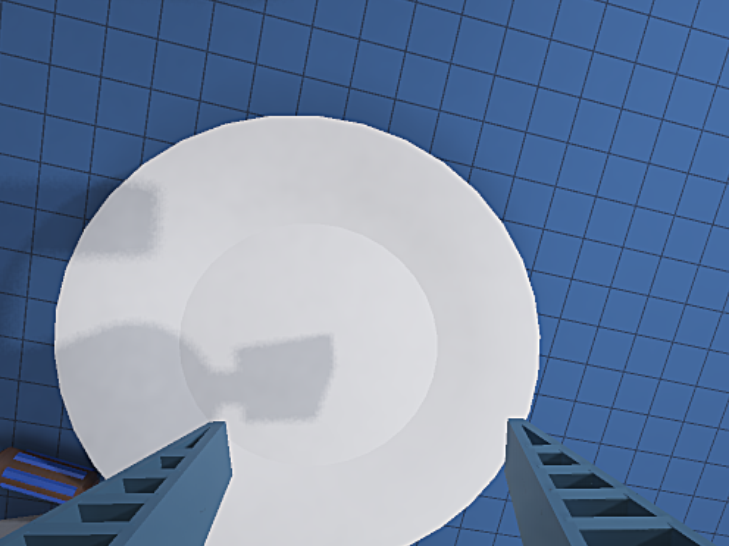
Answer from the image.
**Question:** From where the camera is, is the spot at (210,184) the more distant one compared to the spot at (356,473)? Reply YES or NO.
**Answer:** NO

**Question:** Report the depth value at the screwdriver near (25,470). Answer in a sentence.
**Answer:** It's about 24.9 cm away.

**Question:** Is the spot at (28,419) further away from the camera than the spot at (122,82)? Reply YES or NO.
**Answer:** YES

